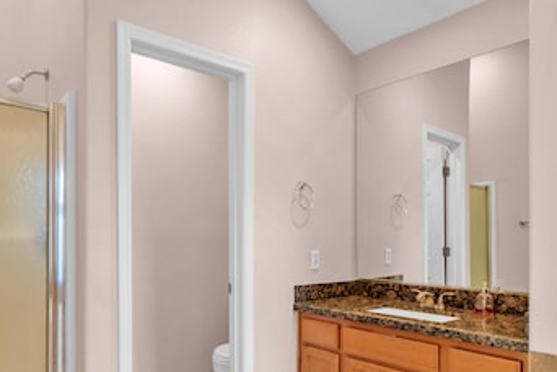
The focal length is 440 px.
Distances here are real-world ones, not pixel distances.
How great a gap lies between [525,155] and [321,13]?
1502 mm

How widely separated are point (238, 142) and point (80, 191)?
2.96 ft

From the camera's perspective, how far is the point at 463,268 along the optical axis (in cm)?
255

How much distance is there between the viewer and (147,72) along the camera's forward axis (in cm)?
345

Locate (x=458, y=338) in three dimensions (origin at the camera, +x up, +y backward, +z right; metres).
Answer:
(-0.67, -1.91, 0.78)

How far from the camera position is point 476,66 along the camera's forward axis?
103 inches

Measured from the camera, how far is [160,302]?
3.27 meters

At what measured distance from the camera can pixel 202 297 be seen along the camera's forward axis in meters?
3.55

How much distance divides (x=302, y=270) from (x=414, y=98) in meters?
1.28

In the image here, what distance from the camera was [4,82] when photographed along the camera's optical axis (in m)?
2.71

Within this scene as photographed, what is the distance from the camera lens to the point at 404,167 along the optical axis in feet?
9.58

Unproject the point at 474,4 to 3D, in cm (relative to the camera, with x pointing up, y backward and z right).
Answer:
(97, -262, 106)

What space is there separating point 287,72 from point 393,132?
31.4 inches

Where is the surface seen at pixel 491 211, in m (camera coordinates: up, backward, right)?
(-0.16, -2.50, 1.16)

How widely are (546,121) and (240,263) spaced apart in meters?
1.51

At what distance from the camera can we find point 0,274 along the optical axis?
1.81m

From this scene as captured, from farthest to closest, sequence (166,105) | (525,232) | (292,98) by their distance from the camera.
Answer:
(166,105)
(292,98)
(525,232)

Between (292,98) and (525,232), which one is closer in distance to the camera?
(525,232)

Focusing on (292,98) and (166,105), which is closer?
(292,98)

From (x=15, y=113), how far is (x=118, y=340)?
3.62ft

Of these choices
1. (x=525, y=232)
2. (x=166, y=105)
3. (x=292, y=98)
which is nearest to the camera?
(x=525, y=232)

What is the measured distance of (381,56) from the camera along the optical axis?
3046 millimetres

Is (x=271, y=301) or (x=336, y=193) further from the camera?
(x=336, y=193)
